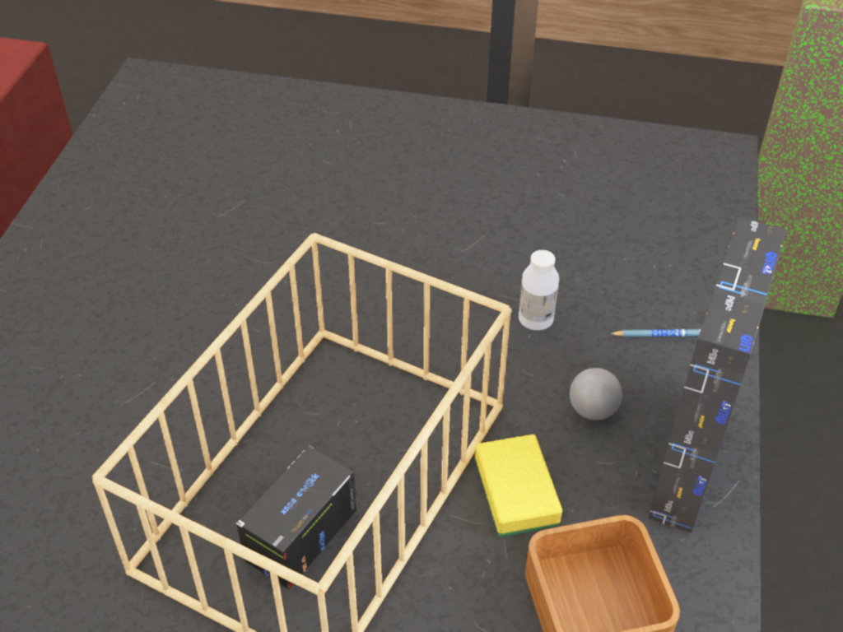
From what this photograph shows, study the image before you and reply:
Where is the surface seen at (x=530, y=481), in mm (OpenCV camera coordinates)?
(125, 190, 1259)

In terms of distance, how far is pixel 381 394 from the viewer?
138.7 centimetres

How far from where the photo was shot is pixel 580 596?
3.900 ft

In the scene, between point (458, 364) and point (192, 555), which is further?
point (458, 364)

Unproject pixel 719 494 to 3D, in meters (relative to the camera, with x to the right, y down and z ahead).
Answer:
(0.349, 0.208, 1.285)

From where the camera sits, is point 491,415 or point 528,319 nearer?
point 491,415

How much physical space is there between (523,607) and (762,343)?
167.6 centimetres

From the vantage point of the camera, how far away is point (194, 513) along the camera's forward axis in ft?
4.145

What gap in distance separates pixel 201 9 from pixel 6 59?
1507 mm

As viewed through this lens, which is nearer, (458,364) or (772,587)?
(458,364)

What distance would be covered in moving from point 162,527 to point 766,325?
188.3cm

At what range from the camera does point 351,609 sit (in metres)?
1.107

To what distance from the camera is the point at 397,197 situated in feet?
5.424

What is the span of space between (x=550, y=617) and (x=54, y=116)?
1788 mm

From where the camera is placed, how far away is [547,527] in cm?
124.8

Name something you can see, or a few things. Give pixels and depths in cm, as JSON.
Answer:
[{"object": "box", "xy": [716, 372], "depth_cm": 106.1}, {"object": "ball", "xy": [595, 393], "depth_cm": 131.7}]

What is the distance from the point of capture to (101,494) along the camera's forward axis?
1097mm

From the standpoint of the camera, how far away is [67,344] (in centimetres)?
144.4
